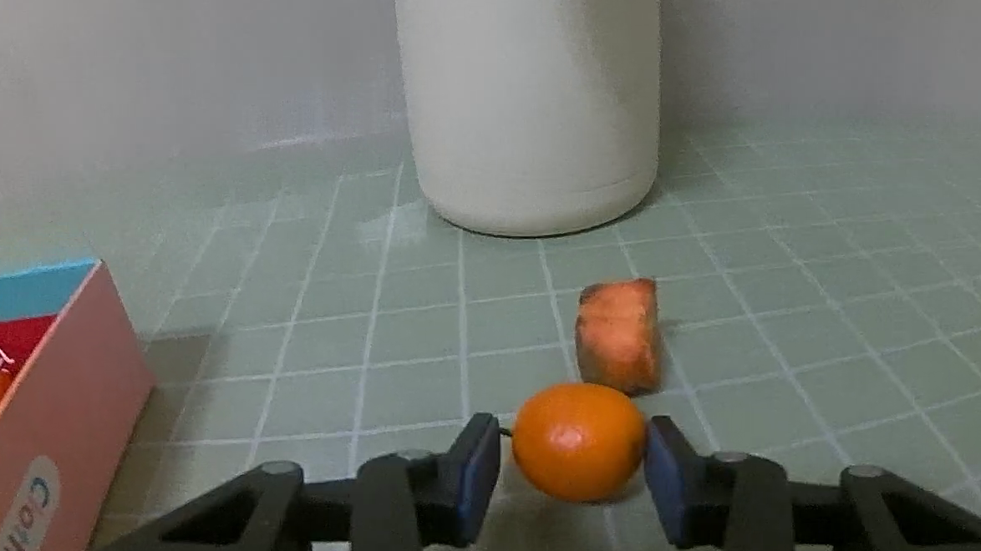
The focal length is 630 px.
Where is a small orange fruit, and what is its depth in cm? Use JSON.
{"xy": [579, 437], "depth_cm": 14.5}
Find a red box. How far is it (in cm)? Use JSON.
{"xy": [63, 370], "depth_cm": 14.3}
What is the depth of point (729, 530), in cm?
7.9
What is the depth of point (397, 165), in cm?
40.6
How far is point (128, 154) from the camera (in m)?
0.390
